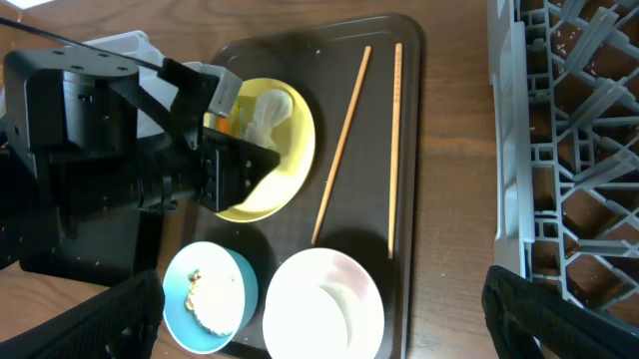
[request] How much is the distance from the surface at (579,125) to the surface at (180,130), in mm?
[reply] ~344 mm.
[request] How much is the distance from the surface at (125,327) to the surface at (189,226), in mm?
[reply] ~391 mm.
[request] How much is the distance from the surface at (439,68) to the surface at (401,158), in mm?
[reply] ~107 mm.
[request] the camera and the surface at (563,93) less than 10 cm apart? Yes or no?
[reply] No.
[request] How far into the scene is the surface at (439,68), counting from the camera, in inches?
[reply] ~13.8 in.
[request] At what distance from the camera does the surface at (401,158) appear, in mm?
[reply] ~347 mm.
